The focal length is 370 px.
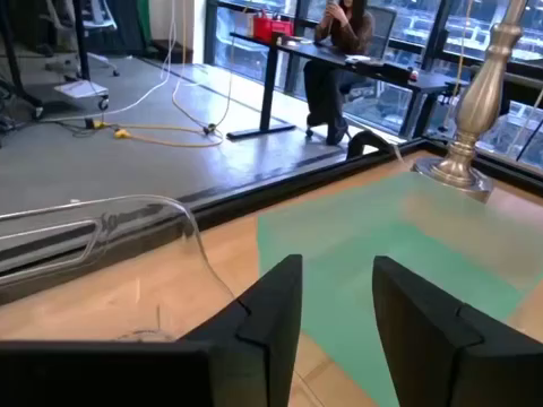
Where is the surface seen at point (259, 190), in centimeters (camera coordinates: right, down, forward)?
(-1.4, -1.6, 46.4)

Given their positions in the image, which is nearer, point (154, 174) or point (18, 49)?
point (154, 174)

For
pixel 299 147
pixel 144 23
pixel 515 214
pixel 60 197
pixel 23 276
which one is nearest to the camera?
pixel 23 276

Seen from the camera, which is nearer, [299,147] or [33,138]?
[33,138]

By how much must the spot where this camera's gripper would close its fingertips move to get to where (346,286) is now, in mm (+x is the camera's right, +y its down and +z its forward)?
(54, 60, 240)

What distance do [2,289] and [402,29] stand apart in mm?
3563

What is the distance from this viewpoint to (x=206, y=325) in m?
0.07

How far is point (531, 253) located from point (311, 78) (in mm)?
2838

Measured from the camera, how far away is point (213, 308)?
0.31m

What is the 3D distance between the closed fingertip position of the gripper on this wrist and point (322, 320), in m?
0.21

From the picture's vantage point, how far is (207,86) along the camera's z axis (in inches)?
166.55

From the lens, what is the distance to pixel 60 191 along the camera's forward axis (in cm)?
202.1

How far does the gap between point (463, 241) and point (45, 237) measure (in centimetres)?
44.5

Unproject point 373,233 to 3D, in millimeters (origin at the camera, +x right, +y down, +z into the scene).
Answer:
(125, 37, 438)

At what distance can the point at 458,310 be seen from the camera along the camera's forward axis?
6.7cm

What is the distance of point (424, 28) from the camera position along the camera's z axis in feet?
9.98

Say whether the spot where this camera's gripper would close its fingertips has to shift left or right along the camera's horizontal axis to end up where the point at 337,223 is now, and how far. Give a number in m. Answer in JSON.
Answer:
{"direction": "right", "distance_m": 0.058}

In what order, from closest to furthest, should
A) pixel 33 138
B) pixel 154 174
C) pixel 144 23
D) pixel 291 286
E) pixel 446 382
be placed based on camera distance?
1. pixel 446 382
2. pixel 291 286
3. pixel 154 174
4. pixel 33 138
5. pixel 144 23

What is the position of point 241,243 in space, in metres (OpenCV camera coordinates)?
(-0.031, 0.043, 0.391)

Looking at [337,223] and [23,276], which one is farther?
[337,223]

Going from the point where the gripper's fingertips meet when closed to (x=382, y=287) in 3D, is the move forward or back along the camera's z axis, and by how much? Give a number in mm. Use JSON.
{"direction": "back", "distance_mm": 18}

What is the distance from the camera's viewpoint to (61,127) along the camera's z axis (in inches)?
108.91

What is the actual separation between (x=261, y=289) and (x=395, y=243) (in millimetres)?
378

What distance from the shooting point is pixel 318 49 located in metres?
2.57

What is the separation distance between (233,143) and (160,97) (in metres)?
1.20

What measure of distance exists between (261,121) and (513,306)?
3.01 metres

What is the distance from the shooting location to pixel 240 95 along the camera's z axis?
13.102 ft
